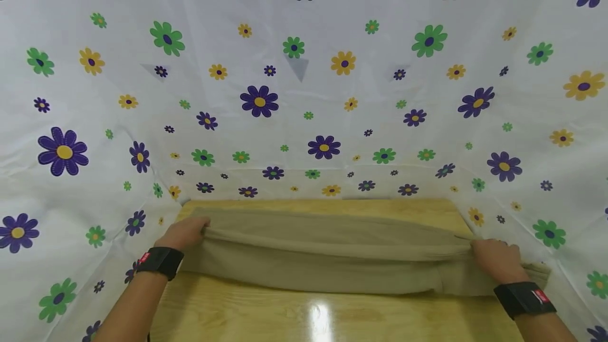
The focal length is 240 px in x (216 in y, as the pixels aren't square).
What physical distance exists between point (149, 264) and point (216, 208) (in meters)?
0.425

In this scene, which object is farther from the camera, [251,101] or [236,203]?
[236,203]

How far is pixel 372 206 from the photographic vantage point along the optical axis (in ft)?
2.972

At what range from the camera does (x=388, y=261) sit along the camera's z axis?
24.44 inches

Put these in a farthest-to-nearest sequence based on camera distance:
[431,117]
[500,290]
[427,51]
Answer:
[431,117] > [427,51] > [500,290]

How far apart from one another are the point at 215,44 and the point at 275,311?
2.349ft

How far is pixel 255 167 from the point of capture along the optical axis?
0.794 meters

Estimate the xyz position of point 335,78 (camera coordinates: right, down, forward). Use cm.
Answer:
(5.3, -25.0, 59.1)

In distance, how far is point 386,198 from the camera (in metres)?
0.924

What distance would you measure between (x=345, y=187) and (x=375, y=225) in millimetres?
174

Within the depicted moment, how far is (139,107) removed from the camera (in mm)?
652

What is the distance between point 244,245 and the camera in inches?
24.59

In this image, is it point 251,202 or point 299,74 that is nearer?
point 299,74

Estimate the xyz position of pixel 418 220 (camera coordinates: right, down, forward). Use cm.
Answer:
(36.6, 19.5, 85.1)

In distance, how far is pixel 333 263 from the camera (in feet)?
2.071

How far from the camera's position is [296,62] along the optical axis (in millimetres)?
567

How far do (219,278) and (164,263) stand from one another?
25.9 centimetres

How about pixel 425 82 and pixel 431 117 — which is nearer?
pixel 425 82

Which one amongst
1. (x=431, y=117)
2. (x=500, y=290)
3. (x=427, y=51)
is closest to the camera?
(x=500, y=290)

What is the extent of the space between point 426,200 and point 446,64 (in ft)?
1.747

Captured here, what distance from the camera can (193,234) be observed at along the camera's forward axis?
0.552 metres

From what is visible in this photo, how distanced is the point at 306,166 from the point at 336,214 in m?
0.226

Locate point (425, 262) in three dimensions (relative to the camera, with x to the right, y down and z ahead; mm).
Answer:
(282, 257, 611)
